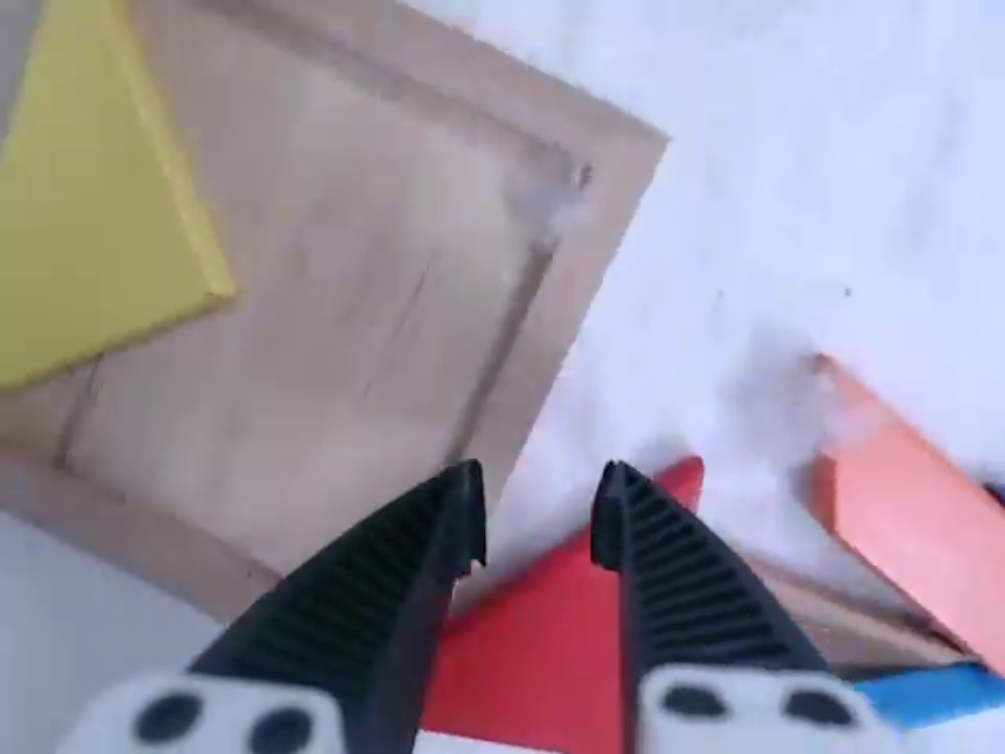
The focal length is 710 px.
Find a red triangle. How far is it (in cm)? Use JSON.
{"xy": [534, 644], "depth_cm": 14.8}
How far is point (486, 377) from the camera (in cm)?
14.3
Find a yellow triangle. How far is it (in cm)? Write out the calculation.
Position in the image: (95, 189)
Opposite edges: (21, 80), (121, 346)
Span in pixels = √((121 - 21)² + (346 - 80)²) = 284 px
Physical span ≈ 5.2 cm
Distance = focal length × physical span / span in pixels = 710 × 5.2 / 284 = 13.0 cm
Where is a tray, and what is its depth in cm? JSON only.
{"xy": [558, 314], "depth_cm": 13.9}
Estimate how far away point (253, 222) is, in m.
0.137
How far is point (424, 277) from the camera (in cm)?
13.8
